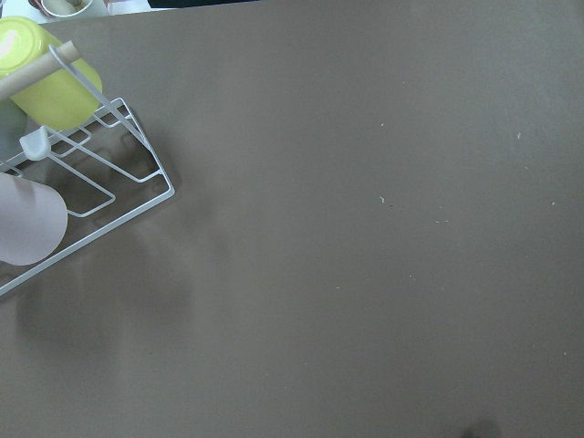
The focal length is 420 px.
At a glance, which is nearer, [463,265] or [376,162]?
[463,265]

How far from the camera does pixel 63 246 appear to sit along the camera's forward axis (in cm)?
46.1

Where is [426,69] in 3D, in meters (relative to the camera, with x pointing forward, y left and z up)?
(0.486, -0.154, 0.174)

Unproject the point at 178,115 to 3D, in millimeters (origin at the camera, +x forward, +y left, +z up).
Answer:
(492, 132, 123)

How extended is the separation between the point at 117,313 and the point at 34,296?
0.095m

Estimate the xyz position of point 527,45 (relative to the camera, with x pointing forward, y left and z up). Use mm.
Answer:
(486, -270, 203)

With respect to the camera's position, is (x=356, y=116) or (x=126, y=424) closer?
(x=126, y=424)

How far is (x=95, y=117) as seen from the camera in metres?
0.456

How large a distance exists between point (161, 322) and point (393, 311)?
9.39 inches

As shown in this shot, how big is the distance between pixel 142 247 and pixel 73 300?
9.1 centimetres

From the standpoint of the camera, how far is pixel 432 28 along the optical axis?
0.498 m

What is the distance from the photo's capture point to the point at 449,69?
48.5 cm

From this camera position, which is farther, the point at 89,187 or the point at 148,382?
the point at 89,187

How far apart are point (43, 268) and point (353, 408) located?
0.356m

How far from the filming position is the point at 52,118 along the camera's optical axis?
388 millimetres

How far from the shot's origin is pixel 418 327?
423 millimetres

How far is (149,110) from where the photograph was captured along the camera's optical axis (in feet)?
1.627

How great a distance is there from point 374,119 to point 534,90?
7.11 inches

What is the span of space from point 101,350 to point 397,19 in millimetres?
497

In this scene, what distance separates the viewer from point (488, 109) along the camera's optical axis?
0.471 metres

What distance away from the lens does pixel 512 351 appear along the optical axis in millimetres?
412
